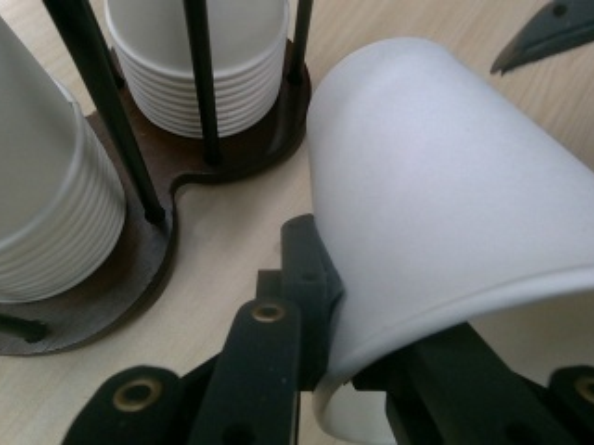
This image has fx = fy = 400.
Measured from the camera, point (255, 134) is 19.8 cm away.
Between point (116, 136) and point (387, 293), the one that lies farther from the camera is point (116, 136).
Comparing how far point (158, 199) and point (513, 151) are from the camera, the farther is point (158, 199).
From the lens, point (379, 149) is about 8.2 cm away.
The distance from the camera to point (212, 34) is 13.9 cm.
